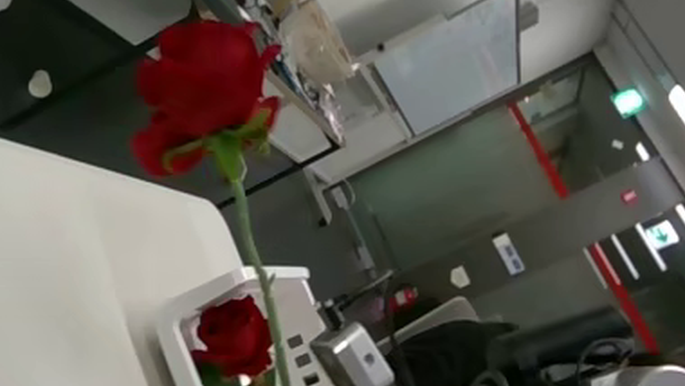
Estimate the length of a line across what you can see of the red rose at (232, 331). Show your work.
Physical span ≈ 7.6 cm
Opposite edges: (232, 300), (232, 376)
Apparent span = 376 - 300 = 76 px
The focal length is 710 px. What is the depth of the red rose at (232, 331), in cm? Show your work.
Distance from the camera = focal length × physical span / apparent span = 710 × 7.6 / 76 = 71.0 cm
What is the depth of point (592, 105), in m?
5.552
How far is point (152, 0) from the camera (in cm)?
303.6
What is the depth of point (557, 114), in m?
5.601
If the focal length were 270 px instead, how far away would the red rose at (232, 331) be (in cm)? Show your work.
Distance from the camera = focal length × physical span / apparent span = 270 × 7.6 / 76 = 27.0 cm
